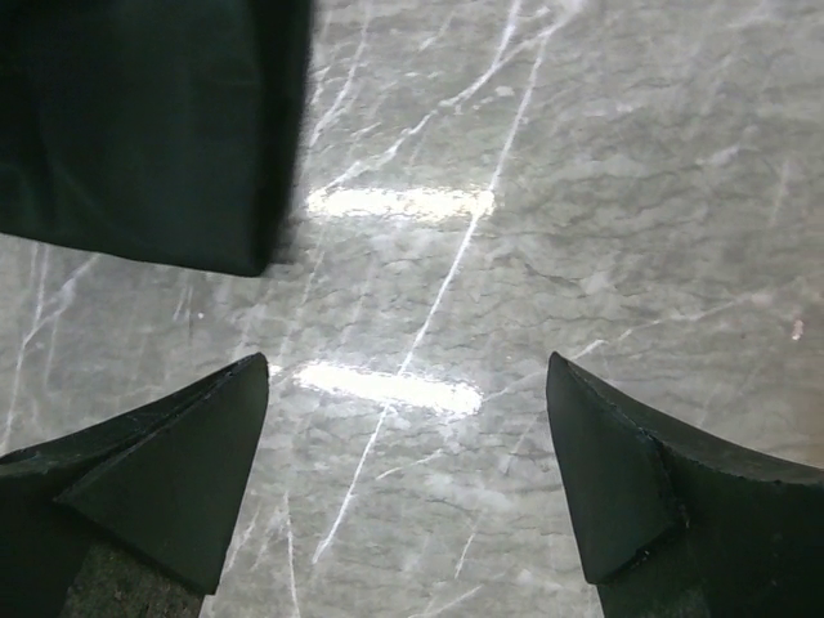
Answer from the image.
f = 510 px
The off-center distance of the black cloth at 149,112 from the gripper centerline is 7 inches to the left.
